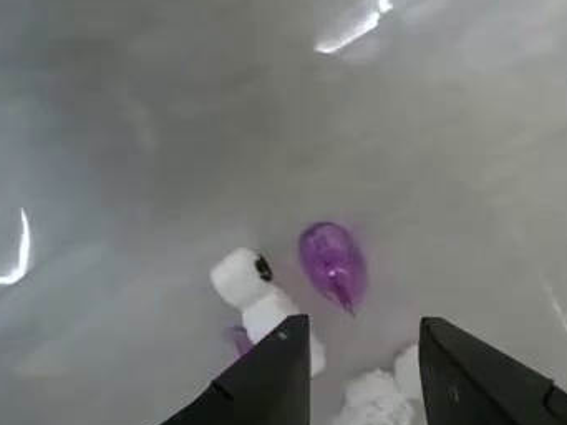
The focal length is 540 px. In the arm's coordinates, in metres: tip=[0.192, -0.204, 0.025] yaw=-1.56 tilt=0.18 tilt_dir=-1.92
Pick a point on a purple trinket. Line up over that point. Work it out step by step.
Purple trinket: at (330, 261)
Where the gripper would land: (337, 271)
Error right in the image ≈ -0.001 m
Error up in the image ≈ 0.003 m
Image right, in the arm's axes = (cos(yaw), sin(yaw)) = (cos(-1.56), sin(-1.56)) = (0.011, -1.000)
Image up, in the arm's axes = (-sin(yaw), cos(yaw)) = (1.000, 0.011)
Move = error right × image right + error up × image up = -0.001 × (0.011, -1.000) + 0.003 × (1.000, 0.011) = (0.003, 0.001) m
Target = tip + move = (0.192, -0.204) + (0.003, 0.001) = (0.195, -0.203) m
Length of the move = √(0.003² + 0.001²) = 0.003 m
Lined up before moving (within 0.02 m)? 0.003 < 0.02, so yes
